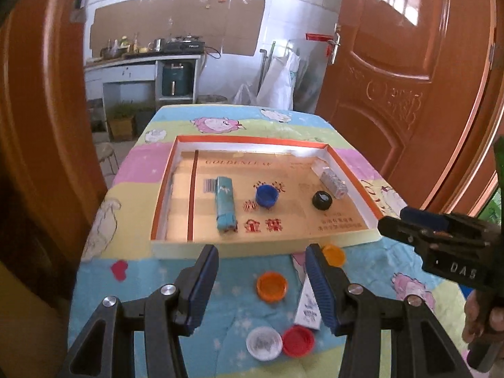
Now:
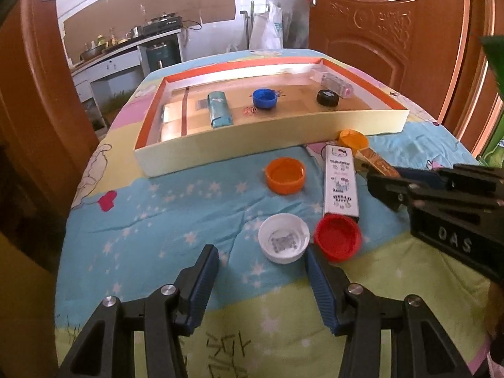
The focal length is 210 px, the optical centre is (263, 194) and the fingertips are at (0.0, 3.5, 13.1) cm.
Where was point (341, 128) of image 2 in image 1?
[324, 244]
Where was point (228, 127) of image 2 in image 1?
[231, 241]
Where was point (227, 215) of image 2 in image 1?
[222, 312]
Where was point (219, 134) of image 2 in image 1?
[225, 247]
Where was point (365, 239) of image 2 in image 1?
[320, 343]
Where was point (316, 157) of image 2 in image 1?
[298, 270]
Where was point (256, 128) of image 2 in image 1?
[256, 246]
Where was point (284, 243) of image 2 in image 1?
[263, 345]
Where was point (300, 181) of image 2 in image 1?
[282, 295]
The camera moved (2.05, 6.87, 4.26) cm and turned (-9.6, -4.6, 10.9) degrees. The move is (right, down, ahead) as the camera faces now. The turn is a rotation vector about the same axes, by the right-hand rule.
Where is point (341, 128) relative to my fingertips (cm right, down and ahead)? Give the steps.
Match in image 1: (324, 244)
Lens distortion: too large to triangulate
Depth ≈ 19.0 cm
Right of the camera ≈ 7.7 cm
Down from the camera ≈ -6.6 cm
From the fingertips = (right, down, depth) - fingertips = (7.7, -6.6, 19.0) - (0.0, 3.5, 13.1) = (7.7, -10.1, 5.9) cm
If I closed now, would that point be between the fingertips? no
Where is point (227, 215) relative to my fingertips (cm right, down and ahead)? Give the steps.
Match in image 1: (222, 312)
Lens distortion: too large to triangulate
Depth ≈ 14.4 cm
Right of the camera = (x - centre x) × depth / focal length = (227 - 263) × 14.4 / 210 = -2.5 cm
Down from the camera = (y - centre y) × depth / focal length = (215 - 194) × 14.4 / 210 = 1.4 cm
From the fingertips = (right, down, depth) - fingertips = (-2.5, 1.4, 14.4) - (0.0, 3.5, 13.1) = (-2.5, -2.1, 1.3) cm
If I closed now, would that point be between the fingertips? no
